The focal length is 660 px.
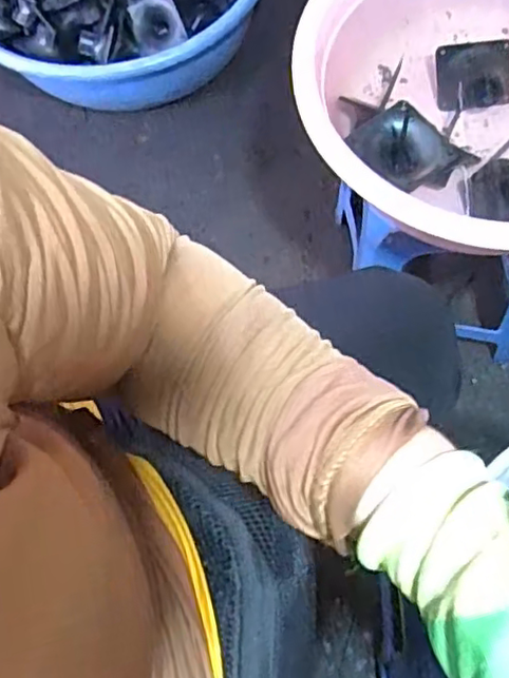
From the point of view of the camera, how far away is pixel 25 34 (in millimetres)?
1238

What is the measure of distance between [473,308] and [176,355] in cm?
109.0

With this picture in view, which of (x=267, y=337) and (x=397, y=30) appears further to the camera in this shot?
(x=397, y=30)

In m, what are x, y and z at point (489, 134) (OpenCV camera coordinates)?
(0.280, -0.244, 0.749)

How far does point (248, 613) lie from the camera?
349mm

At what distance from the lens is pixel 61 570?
16.9 cm

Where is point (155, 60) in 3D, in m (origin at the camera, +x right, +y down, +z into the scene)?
(-0.173, -0.497, 1.164)

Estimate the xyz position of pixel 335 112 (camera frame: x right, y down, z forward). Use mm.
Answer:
(97, -271, 763)

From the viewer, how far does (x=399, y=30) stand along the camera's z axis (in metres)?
0.770

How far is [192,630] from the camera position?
12.91 inches

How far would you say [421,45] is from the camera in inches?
30.77

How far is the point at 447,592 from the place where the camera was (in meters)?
0.210

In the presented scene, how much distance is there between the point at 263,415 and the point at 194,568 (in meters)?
0.115

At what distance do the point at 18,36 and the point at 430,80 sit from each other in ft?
2.740

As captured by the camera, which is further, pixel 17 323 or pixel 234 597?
pixel 234 597

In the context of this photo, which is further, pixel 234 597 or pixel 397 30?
pixel 397 30

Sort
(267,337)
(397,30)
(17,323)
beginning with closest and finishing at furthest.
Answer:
(17,323)
(267,337)
(397,30)

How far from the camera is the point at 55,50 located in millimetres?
1223

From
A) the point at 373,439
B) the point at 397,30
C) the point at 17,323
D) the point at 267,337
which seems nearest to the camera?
the point at 17,323

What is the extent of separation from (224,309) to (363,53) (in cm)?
59.0

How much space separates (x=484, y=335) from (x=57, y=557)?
972 mm

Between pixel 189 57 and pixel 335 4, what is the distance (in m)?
0.529

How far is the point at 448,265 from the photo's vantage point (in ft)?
4.184
